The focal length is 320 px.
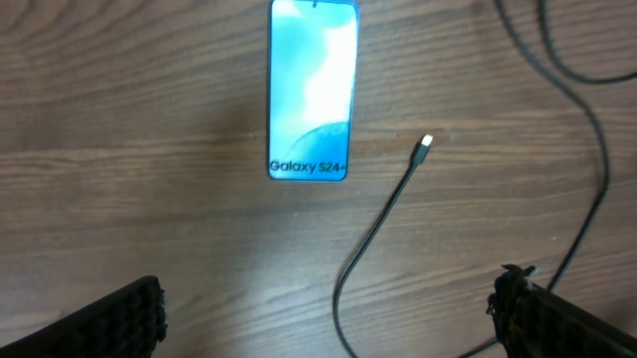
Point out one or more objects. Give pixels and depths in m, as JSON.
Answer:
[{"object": "phone", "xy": [311, 89], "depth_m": 0.286}]

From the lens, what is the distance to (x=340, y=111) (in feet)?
0.963

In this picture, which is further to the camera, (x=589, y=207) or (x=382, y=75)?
(x=589, y=207)

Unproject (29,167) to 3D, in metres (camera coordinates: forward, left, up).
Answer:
(0.288, 0.261, 0.011)

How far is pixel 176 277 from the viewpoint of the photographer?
1.078 feet

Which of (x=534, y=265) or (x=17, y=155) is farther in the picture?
(x=534, y=265)

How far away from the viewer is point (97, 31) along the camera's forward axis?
267mm

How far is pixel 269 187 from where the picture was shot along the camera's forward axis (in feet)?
1.027

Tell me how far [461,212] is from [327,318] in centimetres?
18.5

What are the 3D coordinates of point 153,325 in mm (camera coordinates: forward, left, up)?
(86, 45, -39)

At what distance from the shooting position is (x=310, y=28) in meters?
0.273

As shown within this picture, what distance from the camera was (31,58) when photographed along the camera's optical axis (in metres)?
0.267

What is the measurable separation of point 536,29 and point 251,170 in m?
0.299

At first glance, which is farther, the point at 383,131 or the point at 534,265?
the point at 534,265

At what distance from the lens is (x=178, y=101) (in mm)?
286

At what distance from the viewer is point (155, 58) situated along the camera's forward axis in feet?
0.905

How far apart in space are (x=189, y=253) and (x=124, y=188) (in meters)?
0.086

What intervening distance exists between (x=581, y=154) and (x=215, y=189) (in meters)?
0.377
